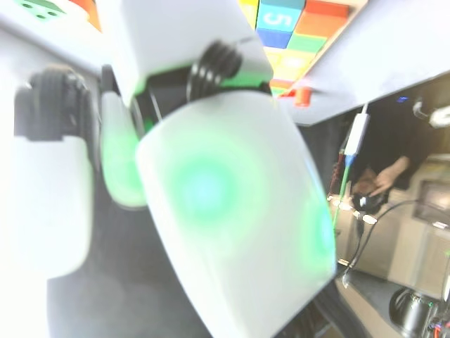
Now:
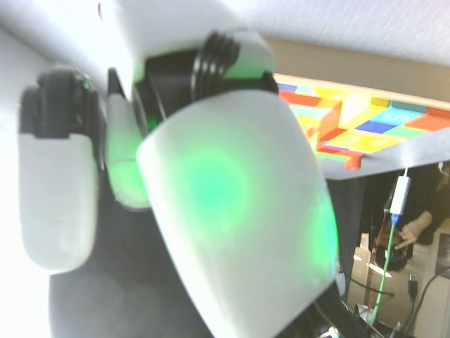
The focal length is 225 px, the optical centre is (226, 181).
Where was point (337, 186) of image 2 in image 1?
[311, 133]
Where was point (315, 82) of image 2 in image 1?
out of view
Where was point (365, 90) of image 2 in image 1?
out of view
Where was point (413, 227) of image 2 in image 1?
[389, 172]
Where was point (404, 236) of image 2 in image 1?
[379, 183]
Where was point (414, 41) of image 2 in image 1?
out of view
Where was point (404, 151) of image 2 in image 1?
[350, 82]
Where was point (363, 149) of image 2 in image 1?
[285, 74]
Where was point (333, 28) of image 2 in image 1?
out of view
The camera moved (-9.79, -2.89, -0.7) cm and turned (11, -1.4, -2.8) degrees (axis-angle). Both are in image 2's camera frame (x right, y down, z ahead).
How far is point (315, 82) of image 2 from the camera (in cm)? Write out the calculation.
Match in image 1: out of view, so can't triangulate
Depth ≈ 16.7 cm
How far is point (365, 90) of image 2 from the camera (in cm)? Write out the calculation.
Match in image 1: out of view, so can't triangulate
Depth ≈ 16.5 cm
